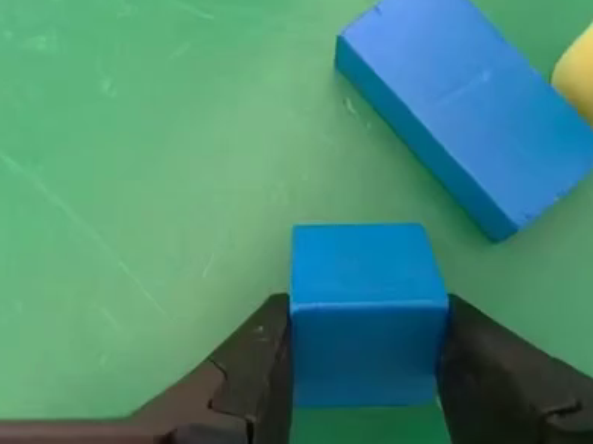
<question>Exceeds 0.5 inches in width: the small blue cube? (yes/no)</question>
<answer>Yes.</answer>
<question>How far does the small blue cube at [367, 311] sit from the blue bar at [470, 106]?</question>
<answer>~2.0 inches.</answer>
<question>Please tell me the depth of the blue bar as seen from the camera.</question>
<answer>~4.2 inches.</answer>
